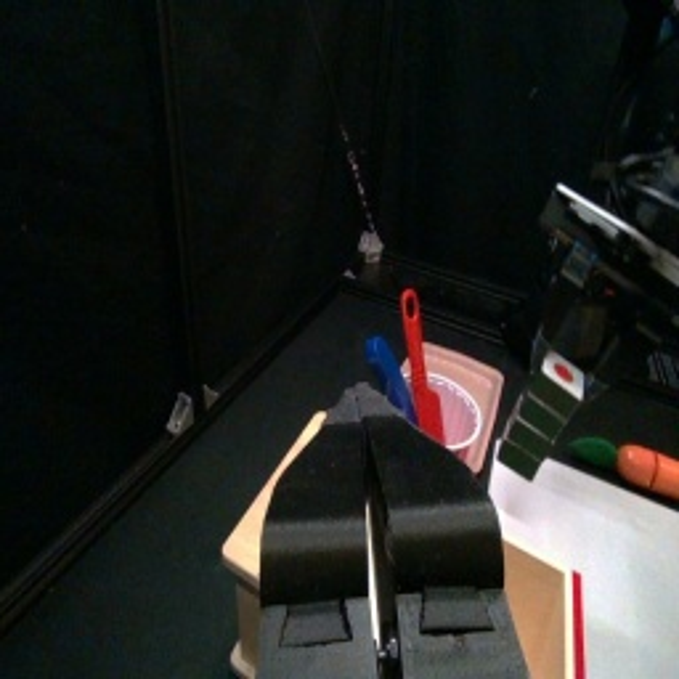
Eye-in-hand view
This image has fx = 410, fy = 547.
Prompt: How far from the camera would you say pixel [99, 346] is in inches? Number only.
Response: 17.7

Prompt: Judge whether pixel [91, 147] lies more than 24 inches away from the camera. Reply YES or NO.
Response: NO

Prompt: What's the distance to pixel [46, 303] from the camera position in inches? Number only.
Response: 15.5

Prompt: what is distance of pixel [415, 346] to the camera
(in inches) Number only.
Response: 16.0

